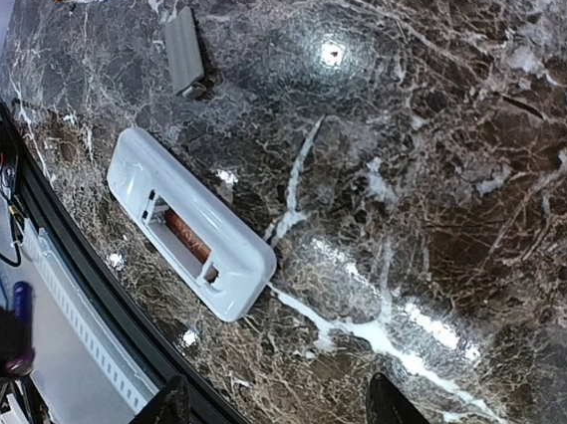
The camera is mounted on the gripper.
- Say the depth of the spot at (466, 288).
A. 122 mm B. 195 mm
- A. 122 mm
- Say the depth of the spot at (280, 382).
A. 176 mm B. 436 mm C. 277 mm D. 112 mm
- A. 176 mm
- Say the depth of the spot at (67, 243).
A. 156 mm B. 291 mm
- B. 291 mm
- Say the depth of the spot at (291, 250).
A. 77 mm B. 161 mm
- B. 161 mm
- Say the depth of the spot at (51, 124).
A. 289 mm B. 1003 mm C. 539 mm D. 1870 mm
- A. 289 mm
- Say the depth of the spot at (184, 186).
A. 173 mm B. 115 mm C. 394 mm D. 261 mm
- A. 173 mm
